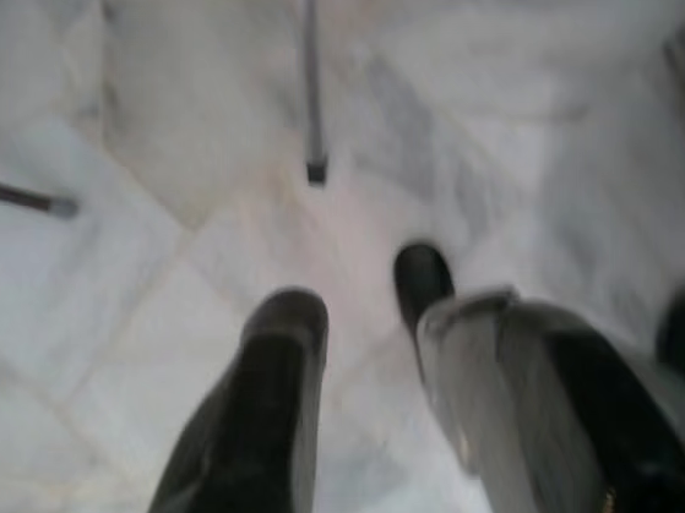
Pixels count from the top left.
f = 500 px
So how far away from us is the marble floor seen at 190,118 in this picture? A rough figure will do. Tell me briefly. 26 inches or so.
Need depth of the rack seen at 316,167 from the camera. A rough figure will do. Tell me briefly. About 25 inches.
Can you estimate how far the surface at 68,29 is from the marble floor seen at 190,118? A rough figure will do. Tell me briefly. About 9 inches, straight-line.
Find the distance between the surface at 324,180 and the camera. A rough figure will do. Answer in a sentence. It's 26 inches away.
